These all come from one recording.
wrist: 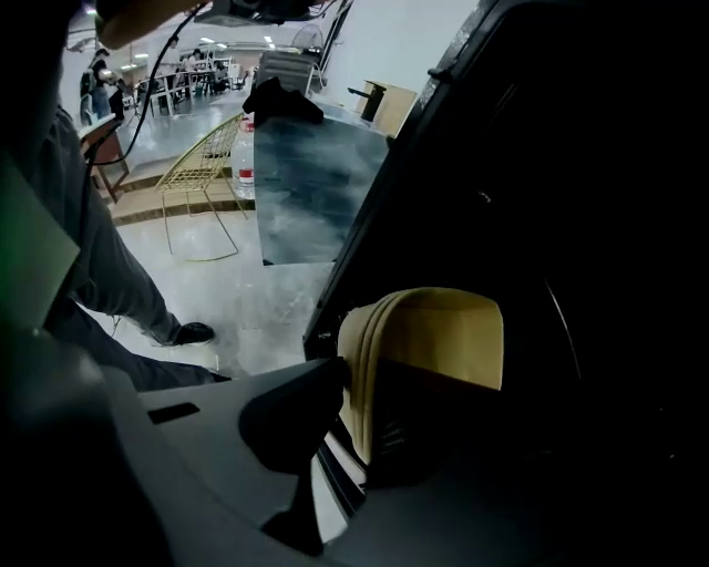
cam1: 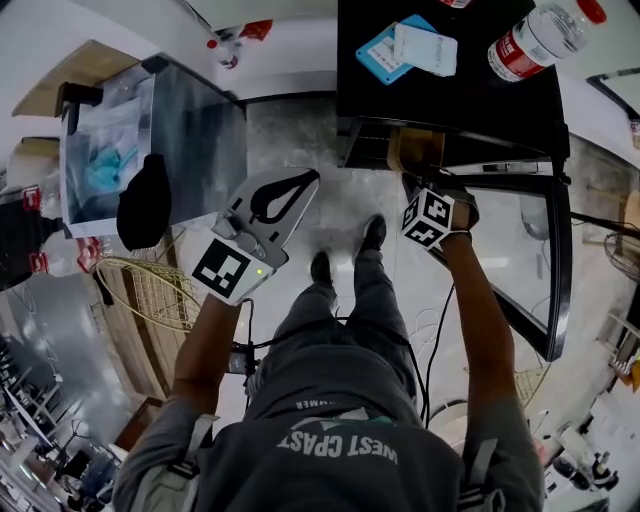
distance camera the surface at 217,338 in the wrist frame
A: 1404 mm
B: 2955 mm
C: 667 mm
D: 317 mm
C

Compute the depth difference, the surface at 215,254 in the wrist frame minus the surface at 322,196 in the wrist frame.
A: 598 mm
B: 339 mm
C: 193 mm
C

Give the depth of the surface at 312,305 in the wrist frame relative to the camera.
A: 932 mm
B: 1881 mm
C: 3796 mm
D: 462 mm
A

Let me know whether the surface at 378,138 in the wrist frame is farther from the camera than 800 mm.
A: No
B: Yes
A

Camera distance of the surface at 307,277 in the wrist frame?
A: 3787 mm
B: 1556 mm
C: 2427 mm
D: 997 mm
D

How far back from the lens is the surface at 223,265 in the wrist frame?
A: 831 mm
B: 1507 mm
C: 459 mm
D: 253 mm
A

